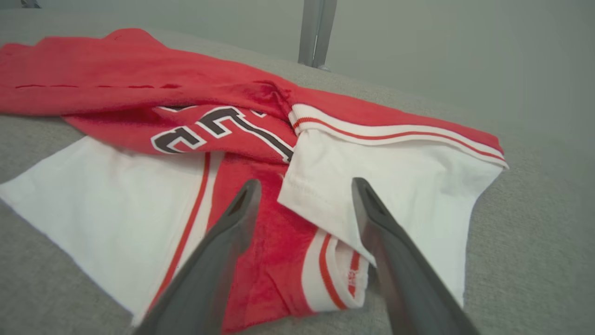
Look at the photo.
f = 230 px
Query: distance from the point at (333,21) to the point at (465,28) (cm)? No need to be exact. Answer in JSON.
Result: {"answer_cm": 28}
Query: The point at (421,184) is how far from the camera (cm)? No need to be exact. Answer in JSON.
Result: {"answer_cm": 15}
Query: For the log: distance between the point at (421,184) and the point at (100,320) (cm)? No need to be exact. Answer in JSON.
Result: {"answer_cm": 19}
